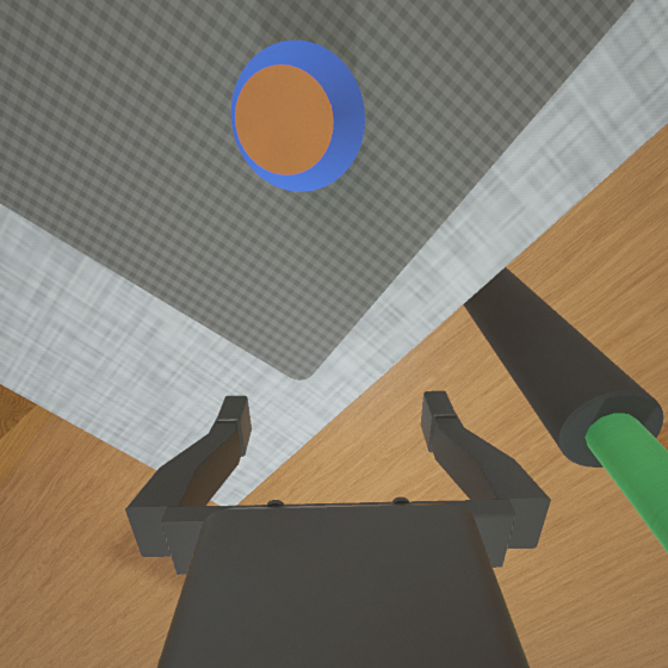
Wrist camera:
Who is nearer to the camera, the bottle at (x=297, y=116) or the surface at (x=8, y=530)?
The bottle at (x=297, y=116).
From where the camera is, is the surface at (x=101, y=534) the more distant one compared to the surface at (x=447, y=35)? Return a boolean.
True
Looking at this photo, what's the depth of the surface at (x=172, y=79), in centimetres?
25.9 cm.
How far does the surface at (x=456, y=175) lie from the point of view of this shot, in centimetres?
28.5 cm.
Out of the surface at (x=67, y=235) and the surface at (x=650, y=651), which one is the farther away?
The surface at (x=650, y=651).
